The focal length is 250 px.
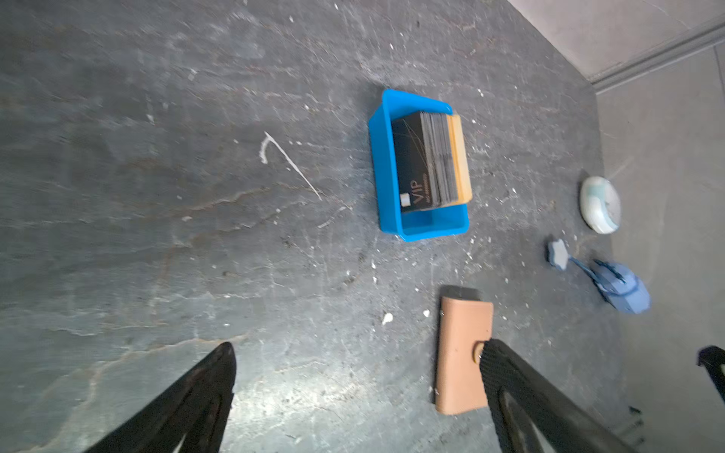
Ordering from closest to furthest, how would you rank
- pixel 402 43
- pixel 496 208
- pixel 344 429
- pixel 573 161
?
pixel 344 429, pixel 402 43, pixel 496 208, pixel 573 161

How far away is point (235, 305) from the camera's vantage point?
188 millimetres

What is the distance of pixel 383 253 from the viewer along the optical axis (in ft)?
0.845

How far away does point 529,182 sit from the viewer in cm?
42.3

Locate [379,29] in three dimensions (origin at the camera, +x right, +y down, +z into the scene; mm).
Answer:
(20, -200, 293)

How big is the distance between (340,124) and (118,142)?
16.8cm

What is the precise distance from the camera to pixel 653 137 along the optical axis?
0.583 m

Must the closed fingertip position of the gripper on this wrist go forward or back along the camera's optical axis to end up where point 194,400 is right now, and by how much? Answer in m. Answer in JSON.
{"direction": "back", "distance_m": 0.023}

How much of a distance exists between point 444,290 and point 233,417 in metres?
0.226

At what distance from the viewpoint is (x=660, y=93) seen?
581 millimetres

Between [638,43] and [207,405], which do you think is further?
[638,43]

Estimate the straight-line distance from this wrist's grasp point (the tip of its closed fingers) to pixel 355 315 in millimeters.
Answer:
144

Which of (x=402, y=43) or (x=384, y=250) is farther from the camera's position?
(x=402, y=43)

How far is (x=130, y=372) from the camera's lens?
156mm

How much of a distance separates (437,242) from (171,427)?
10.71 inches

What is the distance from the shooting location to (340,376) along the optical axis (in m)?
0.220

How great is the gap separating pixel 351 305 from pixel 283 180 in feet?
0.398

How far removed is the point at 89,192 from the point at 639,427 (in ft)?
3.071

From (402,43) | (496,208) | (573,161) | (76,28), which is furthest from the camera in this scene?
(573,161)

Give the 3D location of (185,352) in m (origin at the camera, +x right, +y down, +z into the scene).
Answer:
(-0.118, 0.087, 0.170)

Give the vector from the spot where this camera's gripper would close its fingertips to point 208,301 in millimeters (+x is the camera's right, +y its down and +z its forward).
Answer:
(-108, 7, 86)

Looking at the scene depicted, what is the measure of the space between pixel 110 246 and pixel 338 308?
16.4 cm

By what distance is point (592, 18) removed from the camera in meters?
0.518

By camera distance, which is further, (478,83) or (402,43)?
(478,83)

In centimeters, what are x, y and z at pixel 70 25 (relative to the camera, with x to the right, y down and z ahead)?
(-18.7, -11.3, 16.1)

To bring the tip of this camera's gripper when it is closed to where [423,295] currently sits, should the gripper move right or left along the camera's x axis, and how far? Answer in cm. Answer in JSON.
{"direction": "right", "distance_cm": 6.8}

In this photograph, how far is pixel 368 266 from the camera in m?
0.247
